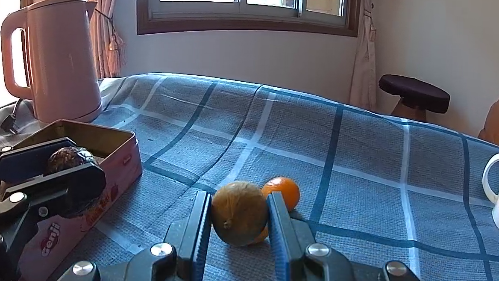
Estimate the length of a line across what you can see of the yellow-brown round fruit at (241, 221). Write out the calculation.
Physical size ≈ 2.7 cm
Edges: (227, 184), (250, 242)
Size in pixels = √((250 − 227)² + (242 − 184)²) = 62 px
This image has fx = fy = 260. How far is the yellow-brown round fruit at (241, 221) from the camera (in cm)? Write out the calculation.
Depth = focal length × physical size ÷ size in pixels = 260 × 2.7 ÷ 62 = 11.3 cm
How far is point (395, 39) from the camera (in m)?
1.990
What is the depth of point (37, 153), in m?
0.124
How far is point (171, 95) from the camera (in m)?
0.437
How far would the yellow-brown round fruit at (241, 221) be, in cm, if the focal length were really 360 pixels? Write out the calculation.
Depth = focal length × physical size ÷ size in pixels = 360 × 2.7 ÷ 62 = 15.7 cm
